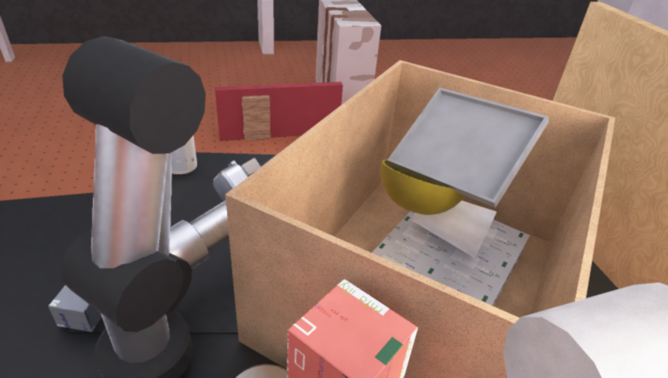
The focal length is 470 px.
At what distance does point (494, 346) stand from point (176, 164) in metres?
0.602

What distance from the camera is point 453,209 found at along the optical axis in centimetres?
62.2

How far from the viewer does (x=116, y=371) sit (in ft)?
1.552

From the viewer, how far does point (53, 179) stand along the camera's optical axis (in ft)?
6.084

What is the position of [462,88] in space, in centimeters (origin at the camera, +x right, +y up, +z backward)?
(18.5, 14.4, -67.1)

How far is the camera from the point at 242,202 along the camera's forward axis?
0.413 metres

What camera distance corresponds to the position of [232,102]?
2.058 m

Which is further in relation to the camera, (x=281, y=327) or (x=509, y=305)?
(x=509, y=305)

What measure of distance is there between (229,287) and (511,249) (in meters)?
0.395

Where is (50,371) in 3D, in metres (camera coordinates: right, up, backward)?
(-0.308, -0.198, -0.507)

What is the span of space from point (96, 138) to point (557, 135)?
56.2cm

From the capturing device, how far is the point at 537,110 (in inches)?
24.98

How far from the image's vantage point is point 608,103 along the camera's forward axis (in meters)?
0.759

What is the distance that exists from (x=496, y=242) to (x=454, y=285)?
0.117 metres

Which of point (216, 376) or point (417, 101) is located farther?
point (417, 101)

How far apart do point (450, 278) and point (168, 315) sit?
351mm

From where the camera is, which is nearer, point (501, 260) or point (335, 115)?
point (335, 115)

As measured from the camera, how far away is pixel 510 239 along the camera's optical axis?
0.679m

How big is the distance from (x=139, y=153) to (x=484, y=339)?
0.302m

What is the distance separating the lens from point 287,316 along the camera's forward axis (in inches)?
18.58

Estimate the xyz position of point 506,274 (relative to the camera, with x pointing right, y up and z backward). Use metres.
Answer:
(0.230, -0.114, -0.623)

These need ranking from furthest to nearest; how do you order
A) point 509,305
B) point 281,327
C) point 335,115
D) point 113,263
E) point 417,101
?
1. point 417,101
2. point 509,305
3. point 335,115
4. point 281,327
5. point 113,263

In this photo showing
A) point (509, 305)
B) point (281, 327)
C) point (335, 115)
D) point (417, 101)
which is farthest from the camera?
point (417, 101)
